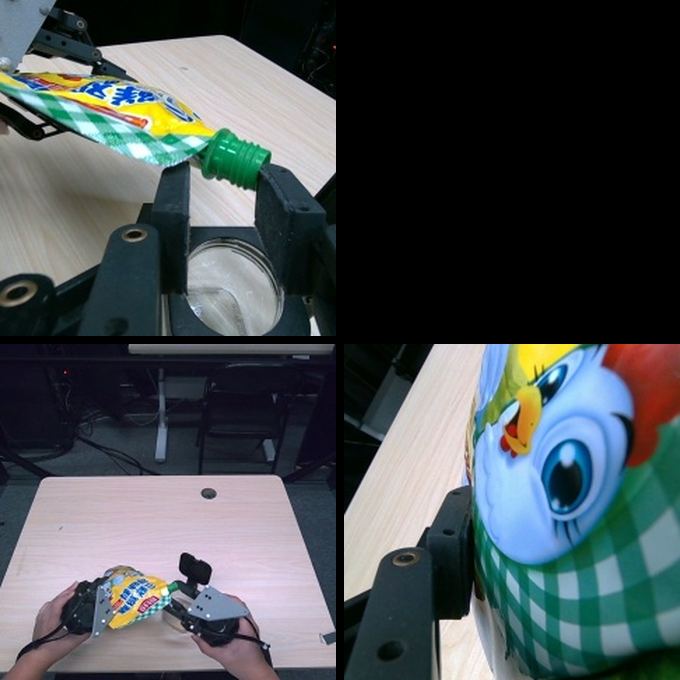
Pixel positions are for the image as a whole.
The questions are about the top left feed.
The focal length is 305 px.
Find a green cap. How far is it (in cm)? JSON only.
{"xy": [234, 157], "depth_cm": 10.2}
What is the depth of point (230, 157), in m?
0.102
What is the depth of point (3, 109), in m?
0.198
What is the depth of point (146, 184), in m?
0.314
